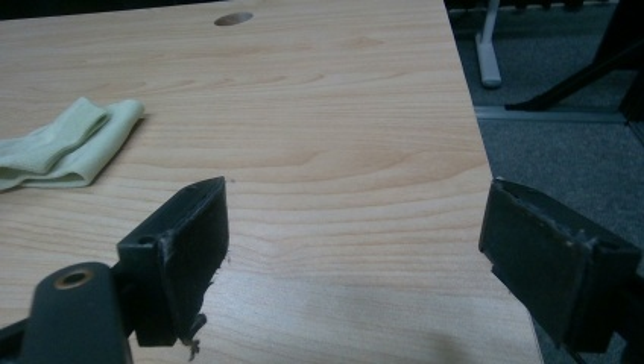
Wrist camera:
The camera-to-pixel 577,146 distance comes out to 1046 mm.
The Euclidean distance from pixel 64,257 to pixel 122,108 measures 123 mm.
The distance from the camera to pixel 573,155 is 1019 mm.
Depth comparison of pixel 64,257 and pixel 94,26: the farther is pixel 94,26.
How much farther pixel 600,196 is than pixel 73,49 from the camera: 491 mm.
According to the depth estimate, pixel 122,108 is 243 mm from the camera.
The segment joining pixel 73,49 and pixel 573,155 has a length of 1255 mm.
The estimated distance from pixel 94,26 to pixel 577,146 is 1286 mm.
